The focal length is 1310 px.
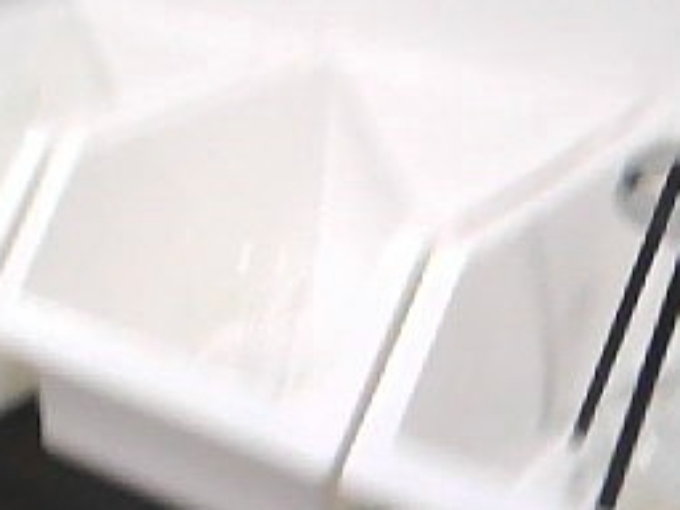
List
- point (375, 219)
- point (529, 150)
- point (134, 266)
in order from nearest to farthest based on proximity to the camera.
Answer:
1. point (134, 266)
2. point (529, 150)
3. point (375, 219)

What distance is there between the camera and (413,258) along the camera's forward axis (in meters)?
0.423

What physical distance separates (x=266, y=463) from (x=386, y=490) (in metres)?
0.057

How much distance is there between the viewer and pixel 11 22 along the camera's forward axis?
2.168 feet

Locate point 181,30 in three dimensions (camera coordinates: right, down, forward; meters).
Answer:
(-0.081, -0.114, 0.674)

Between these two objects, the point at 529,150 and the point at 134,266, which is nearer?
the point at 134,266

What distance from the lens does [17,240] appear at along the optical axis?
1.588 ft

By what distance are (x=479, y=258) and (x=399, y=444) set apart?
6.8cm

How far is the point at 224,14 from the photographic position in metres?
0.670

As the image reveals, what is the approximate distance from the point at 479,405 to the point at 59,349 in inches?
5.85

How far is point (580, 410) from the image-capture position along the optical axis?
1.730ft

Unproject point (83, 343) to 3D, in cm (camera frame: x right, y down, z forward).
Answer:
(-9.0, 3.1, 45.7)

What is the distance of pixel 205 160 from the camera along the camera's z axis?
1.829 ft

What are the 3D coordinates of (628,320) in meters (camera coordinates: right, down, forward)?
(0.106, 0.025, 0.502)

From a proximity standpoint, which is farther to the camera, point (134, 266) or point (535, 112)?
point (535, 112)

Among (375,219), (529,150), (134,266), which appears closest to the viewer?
(134,266)

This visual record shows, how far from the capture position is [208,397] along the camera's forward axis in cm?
43.1

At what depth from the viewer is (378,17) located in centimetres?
62.6

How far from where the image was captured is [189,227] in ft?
1.814

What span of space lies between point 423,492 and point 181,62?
0.342 metres

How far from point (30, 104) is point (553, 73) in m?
0.259

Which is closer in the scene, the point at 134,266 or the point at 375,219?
the point at 134,266
